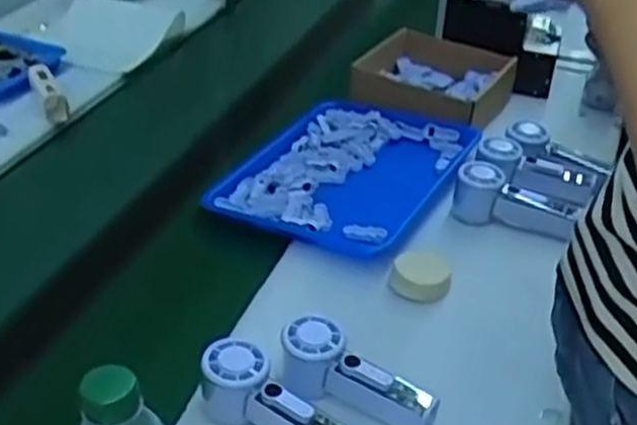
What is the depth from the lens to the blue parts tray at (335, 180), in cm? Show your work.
Opposite edges: (203, 204), (479, 131)
Physical span parallel to the image plane ≈ 36.7 cm
Apparent span = √((479 - 203)² + (204 - 131)²) = 285 px
Focal length ≈ 800 px
Distance from the camera = focal length · physical span / apparent span = 800 · 36.7 / 285 = 103.0 cm
